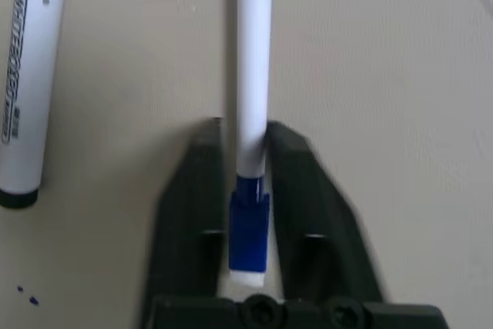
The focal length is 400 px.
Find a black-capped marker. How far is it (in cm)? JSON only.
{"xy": [33, 30], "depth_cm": 12.5}
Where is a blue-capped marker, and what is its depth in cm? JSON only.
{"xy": [252, 100], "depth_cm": 12.7}
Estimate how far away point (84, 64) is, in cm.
13.8
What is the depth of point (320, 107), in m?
0.13
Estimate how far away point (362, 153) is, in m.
0.13
